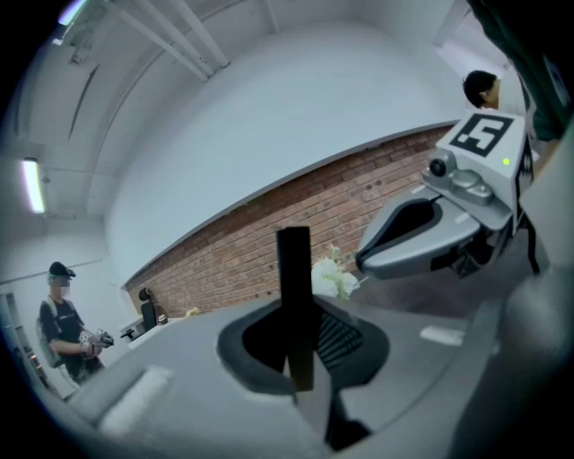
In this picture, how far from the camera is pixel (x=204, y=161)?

0.801 m

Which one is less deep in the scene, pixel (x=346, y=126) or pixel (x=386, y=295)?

pixel (x=386, y=295)

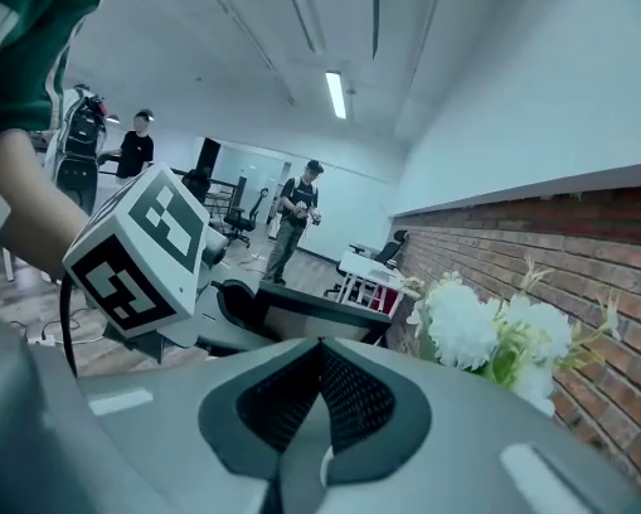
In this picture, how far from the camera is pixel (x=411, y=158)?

2.924 m

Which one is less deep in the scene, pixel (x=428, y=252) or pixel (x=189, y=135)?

pixel (x=428, y=252)

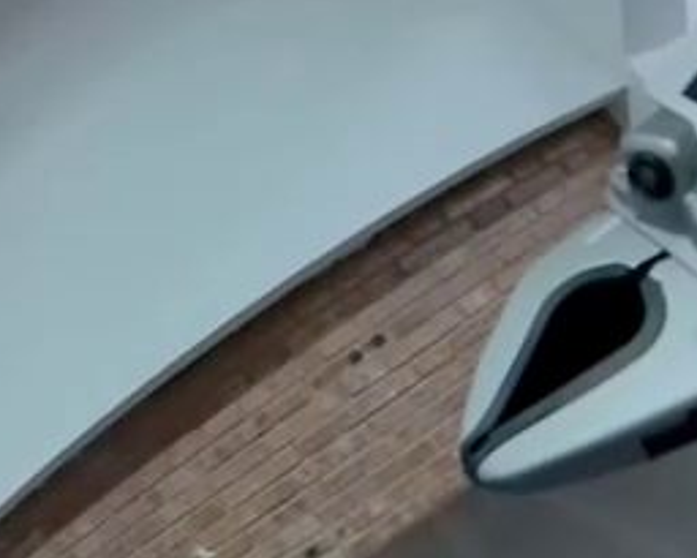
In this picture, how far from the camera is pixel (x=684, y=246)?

0.121 m

